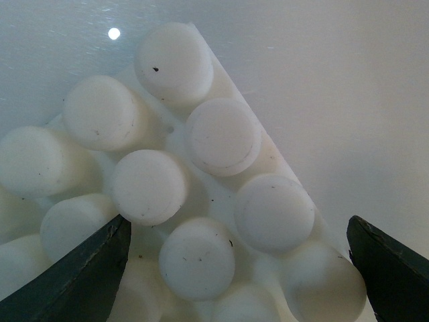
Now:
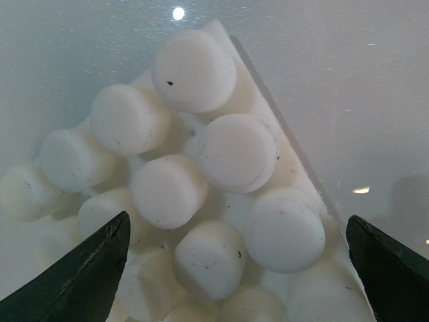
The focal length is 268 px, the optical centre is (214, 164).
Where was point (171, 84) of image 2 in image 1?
moved
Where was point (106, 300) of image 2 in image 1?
on the gripper
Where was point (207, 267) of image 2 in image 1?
moved
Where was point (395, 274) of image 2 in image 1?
on the gripper
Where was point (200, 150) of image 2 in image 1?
moved
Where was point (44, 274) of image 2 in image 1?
on the gripper
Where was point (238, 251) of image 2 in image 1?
moved
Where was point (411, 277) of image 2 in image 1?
on the gripper
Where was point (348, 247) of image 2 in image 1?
on the gripper
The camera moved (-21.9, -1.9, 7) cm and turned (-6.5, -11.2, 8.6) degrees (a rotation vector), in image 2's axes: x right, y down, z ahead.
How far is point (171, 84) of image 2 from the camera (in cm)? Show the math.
Match in image 1: it moved, so can't triangulate
Estimated depth ≈ 8.9 cm
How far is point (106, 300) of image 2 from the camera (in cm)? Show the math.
Match in image 1: it moves with the camera, so can't triangulate
Estimated depth ≈ 8.4 cm
